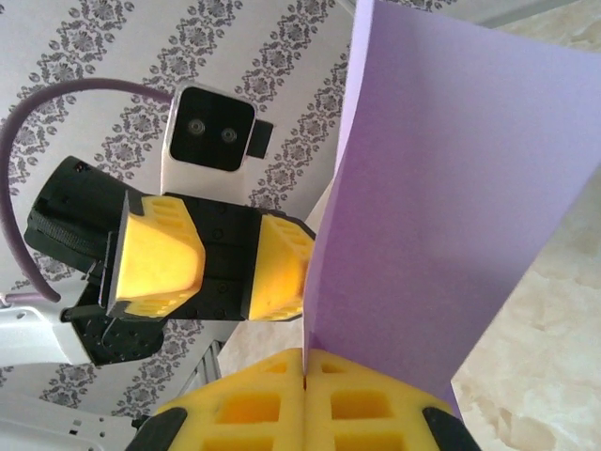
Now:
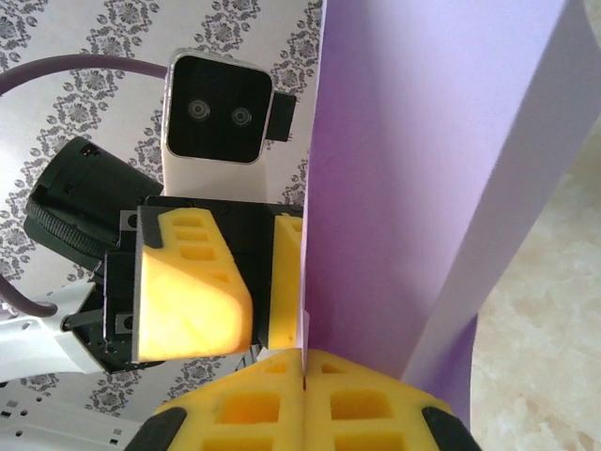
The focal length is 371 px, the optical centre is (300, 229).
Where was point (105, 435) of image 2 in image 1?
[64, 426]
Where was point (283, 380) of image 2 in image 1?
on the gripper
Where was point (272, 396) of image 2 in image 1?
on the gripper
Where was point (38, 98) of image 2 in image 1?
out of view
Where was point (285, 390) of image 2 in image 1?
on the gripper
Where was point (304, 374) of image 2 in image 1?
on the gripper
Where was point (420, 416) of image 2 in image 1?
on the gripper
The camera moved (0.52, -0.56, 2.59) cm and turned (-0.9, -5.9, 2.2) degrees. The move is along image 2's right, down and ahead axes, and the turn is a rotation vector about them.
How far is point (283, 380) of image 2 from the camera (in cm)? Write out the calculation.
In image 1: it moves with the camera, so can't triangulate
Depth ≈ 7.4 cm
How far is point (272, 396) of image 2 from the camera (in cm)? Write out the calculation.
In image 1: it moves with the camera, so can't triangulate
Depth ≈ 7.0 cm
